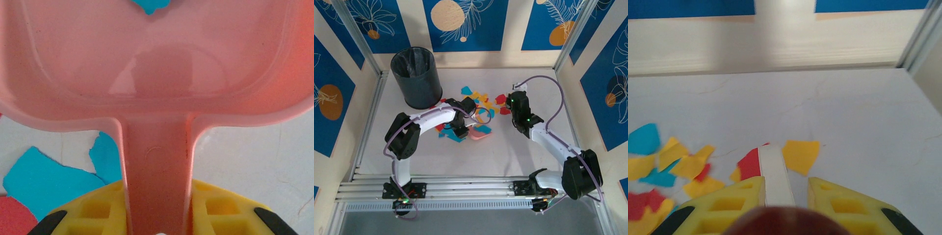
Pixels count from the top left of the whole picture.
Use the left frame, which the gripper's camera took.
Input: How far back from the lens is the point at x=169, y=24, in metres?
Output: about 0.095m
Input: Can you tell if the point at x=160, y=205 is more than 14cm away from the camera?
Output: no
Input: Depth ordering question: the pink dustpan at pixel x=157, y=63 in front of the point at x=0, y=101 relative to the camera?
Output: no
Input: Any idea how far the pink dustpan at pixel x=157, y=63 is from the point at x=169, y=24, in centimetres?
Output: about 2.0cm
